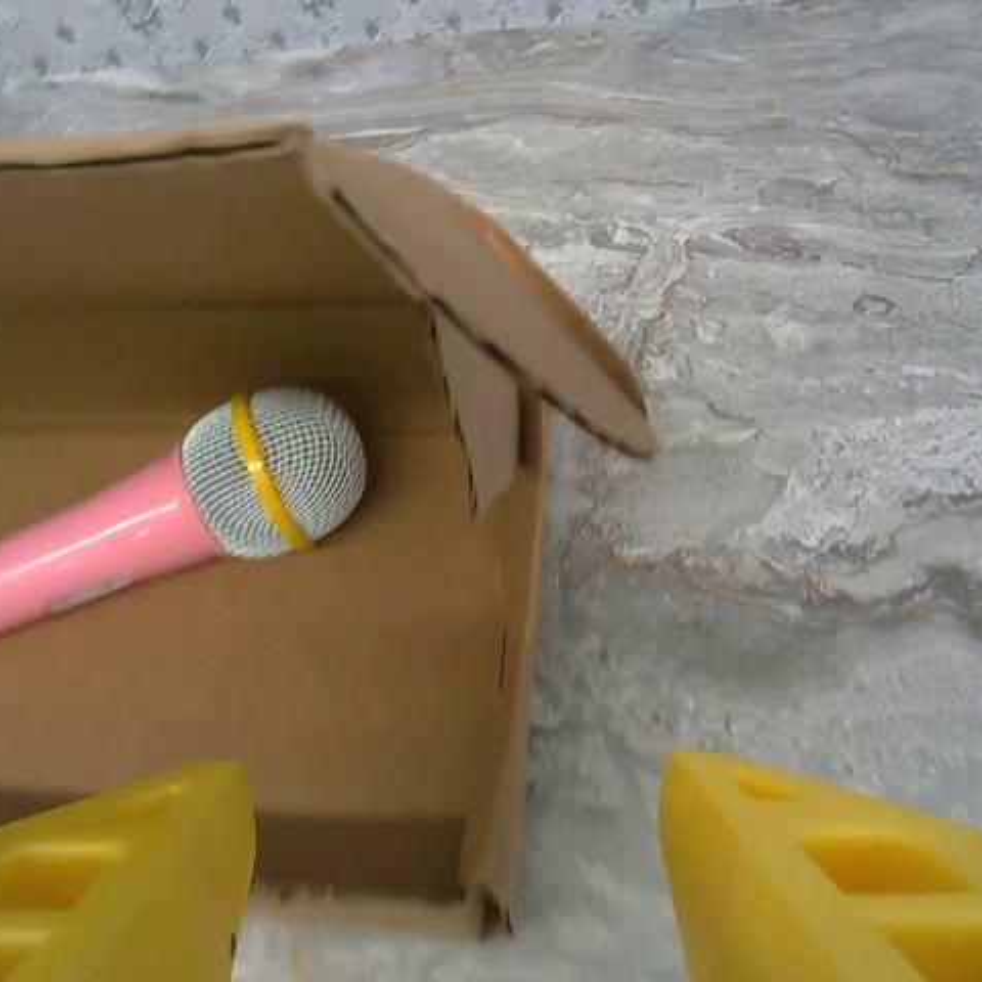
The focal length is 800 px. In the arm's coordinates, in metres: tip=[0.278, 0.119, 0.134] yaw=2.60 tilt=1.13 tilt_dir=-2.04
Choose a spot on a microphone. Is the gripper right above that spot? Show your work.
Microphone: pixel (264, 475)
Where the gripper would land: (532, 966)
Gap right in the image ≈ -0.064 m
Gap up in the image ≈ 0.116 m
Image right, in the arm's axes = (cos(yaw), sin(yaw)) = (cos(2.60), sin(2.60)) = (-0.857, 0.516)
Image up, in the arm's axes = (-sin(yaw), cos(yaw)) = (-0.516, -0.857)
Move = gap right × image right + gap up × image up = -0.064 × (-0.857, 0.516) + 0.116 × (-0.516, -0.857) = (-0.005, -0.132) m
Target = tip + move = (0.278, 0.119) + (-0.005, -0.132) = (0.273, -0.013) m
Length of the move = √((-0.005)² + (-0.132)²) = 0.132 m
Lined up (within 0.02 m)? 0.132 ≥ 0.02, so no
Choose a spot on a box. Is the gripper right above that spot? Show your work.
Box: pixel (23, 311)
Where the gripper would land: (532, 966)
Gap right in the image ≈ -0.140 m
Gap up in the image ≈ 0.170 m
Image right, in the arm's axes = (cos(yaw), sin(yaw)) = (cos(2.60), sin(2.60)) = (-0.857, 0.516)
Image up, in the arm's axes = (-sin(yaw), cos(yaw)) = (-0.516, -0.857)
Move = gap right × image right + gap up × image up = -0.140 × (-0.857, 0.516) + 0.170 × (-0.516, -0.857) = (0.032, -0.218) m
Target = tip + move = (0.278, 0.119) + (0.032, -0.218) = (0.310, -0.099) m
Length of the move = √(0.032² + (-0.218)²) = 0.220 m
Lined up (within 0.02 m)? 0.220 ≥ 0.02, so no
